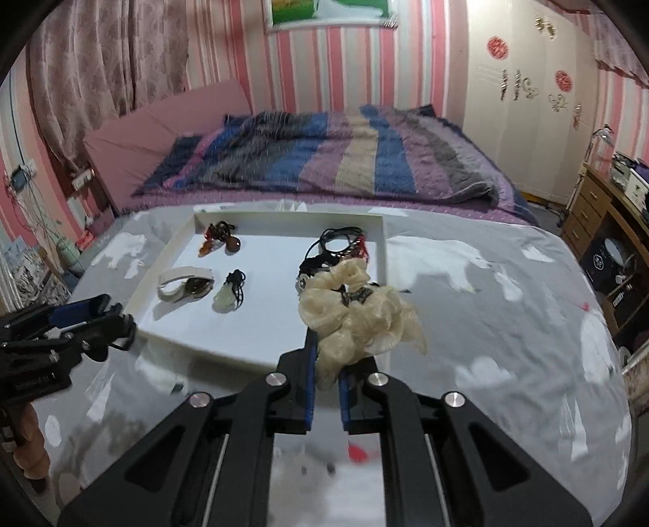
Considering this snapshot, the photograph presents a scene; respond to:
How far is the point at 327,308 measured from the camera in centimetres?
11.3

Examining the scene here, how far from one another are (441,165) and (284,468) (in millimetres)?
1252

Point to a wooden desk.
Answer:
(600,211)

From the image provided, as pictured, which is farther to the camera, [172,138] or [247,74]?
[247,74]

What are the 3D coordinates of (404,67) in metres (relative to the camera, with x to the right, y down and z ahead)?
(0.800, -1.997, 1.830)

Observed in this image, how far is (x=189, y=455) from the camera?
1.55 inches

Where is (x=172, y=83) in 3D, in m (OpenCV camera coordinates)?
(-1.239, -1.483, 1.323)

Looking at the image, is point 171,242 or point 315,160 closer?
point 171,242

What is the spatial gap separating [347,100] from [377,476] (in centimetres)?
284.2

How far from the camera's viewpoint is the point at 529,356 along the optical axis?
8.38 inches

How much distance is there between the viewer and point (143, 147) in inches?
47.30

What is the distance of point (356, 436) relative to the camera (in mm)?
187

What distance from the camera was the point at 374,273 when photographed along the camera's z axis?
323 mm

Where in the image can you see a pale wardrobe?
(527, 101)

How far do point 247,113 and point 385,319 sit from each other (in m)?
2.978

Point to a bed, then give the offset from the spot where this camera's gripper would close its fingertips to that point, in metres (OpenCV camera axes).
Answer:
(324, 161), offset (-0.003, -0.529, 0.980)

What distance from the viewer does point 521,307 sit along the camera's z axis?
0.261m

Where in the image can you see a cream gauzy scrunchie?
(360, 316)

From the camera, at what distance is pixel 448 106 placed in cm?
197.4

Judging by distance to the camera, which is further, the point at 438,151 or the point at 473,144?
the point at 473,144

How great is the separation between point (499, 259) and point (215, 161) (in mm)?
1439
